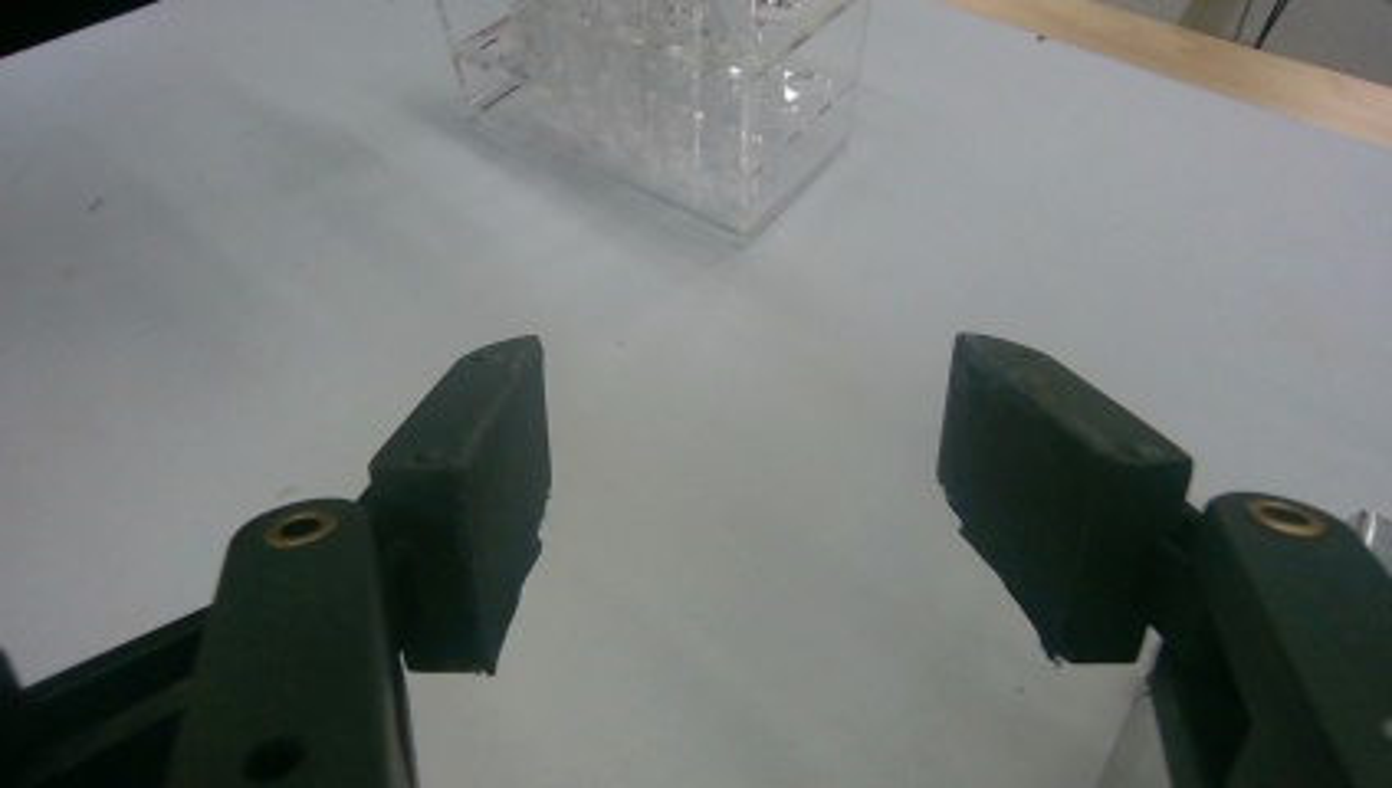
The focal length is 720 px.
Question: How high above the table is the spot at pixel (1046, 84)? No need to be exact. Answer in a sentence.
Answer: It's 0 mm up.

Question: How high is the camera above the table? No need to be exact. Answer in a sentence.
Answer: The camera is at 190 mm.

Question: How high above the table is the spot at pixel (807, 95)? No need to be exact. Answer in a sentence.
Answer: Its height is 37 mm.

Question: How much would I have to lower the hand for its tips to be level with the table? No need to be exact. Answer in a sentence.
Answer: The tips are 95 mm up.

